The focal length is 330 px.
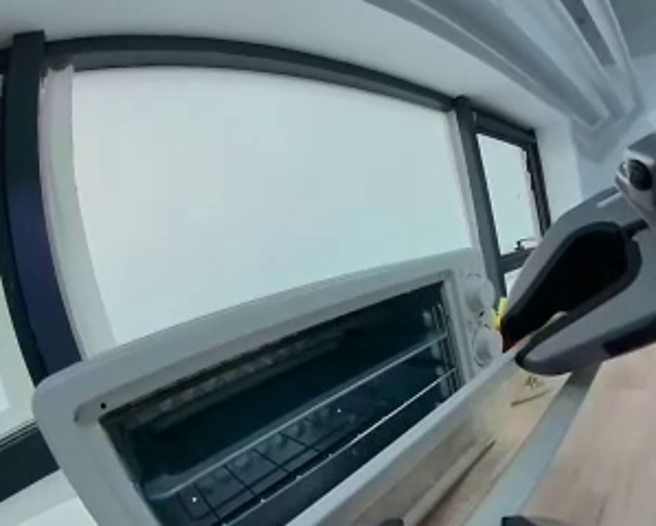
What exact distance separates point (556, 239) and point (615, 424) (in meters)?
0.334

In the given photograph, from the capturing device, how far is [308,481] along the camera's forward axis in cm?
21.5

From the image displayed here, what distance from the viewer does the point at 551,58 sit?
4.711 feet

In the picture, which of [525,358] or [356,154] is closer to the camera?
[525,358]

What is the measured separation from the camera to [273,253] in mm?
1046

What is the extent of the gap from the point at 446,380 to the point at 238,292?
0.738 meters

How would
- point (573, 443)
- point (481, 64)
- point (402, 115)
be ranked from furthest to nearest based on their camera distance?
1. point (402, 115)
2. point (481, 64)
3. point (573, 443)

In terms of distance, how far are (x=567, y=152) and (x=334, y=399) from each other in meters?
2.366

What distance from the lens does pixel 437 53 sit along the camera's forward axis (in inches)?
45.41

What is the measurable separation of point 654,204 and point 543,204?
2.277m

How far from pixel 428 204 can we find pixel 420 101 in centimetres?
47.2

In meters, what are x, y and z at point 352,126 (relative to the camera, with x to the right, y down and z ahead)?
(0.071, -0.510, 1.260)

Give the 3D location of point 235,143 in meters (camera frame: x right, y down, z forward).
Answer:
(-0.277, -0.352, 1.032)

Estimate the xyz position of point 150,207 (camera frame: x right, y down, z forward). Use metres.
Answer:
(-0.463, -0.155, 0.898)

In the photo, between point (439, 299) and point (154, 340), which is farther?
point (439, 299)

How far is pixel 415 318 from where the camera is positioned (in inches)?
14.84

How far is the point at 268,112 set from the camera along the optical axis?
1.095m

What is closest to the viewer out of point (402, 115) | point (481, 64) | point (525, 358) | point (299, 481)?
point (525, 358)

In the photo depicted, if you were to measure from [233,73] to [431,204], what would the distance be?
0.905 m

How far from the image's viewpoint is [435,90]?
57.26 inches

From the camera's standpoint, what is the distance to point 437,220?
4.784ft

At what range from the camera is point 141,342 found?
0.177 m

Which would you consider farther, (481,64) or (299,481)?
(481,64)
